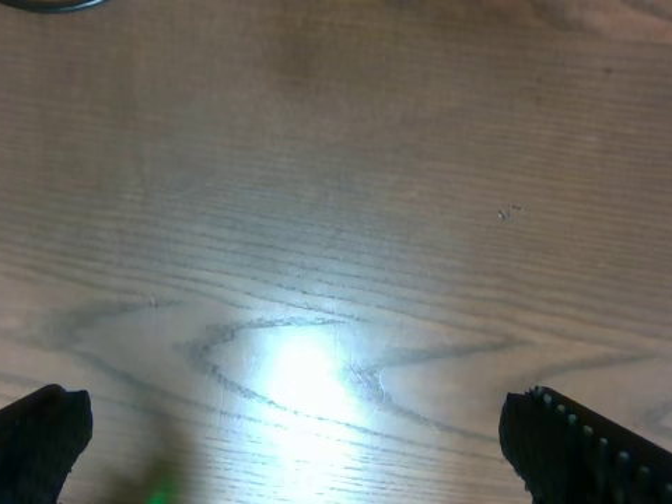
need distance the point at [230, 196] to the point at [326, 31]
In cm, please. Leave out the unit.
10.4
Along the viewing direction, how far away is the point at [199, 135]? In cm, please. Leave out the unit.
25.2
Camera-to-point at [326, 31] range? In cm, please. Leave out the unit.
24.2
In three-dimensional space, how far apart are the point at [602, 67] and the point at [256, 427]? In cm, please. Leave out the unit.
29.9
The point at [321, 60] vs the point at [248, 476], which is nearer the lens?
point at [321, 60]
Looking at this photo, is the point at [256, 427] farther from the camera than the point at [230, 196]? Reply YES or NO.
YES.
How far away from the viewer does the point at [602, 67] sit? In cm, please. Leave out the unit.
25.6
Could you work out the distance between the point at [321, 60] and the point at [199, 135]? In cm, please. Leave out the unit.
7.9
